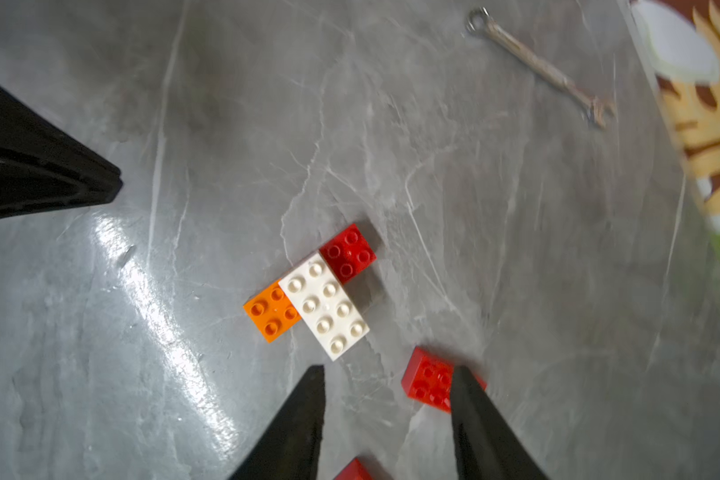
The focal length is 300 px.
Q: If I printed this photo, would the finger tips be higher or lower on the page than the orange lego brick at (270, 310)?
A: lower
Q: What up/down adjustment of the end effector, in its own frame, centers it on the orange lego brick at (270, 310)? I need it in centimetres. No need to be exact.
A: down 7
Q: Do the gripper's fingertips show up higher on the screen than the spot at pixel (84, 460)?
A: yes
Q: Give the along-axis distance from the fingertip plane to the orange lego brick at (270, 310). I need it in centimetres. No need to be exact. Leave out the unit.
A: 10
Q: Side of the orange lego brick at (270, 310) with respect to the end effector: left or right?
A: left
